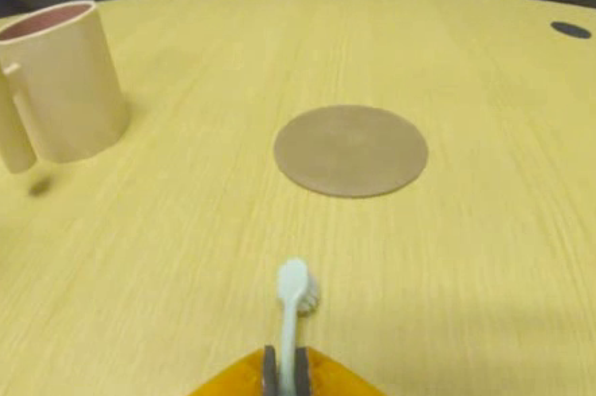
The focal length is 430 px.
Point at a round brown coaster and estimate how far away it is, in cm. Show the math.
Location: (351, 150)
Edges: (274, 151), (428, 151)
Span in pixels = 428 - 274 = 154 px
Actual span ≈ 9.8 cm
Distance = focal length · actual span / span in pixels = 430 · 9.8 / 154 = 27.4 cm
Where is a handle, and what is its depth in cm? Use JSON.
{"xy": [2, 113], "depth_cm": 19.7}
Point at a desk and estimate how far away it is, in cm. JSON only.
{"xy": [571, 239], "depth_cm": 19.5}
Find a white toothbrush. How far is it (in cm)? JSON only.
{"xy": [291, 306], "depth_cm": 16.5}
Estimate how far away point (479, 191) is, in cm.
23.2
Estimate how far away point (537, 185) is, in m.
0.232
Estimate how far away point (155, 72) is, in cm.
39.2
